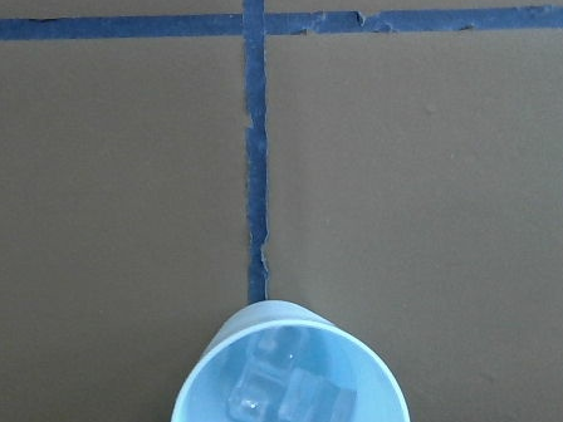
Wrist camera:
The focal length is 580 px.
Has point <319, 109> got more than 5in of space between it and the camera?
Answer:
yes
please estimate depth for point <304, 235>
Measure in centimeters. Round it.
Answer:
27cm or so.
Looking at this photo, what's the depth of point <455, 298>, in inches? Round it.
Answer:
Approximately 11in.
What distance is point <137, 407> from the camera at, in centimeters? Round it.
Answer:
Maybe 27cm.
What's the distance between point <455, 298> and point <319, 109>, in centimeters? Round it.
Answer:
Best guess: 11cm.
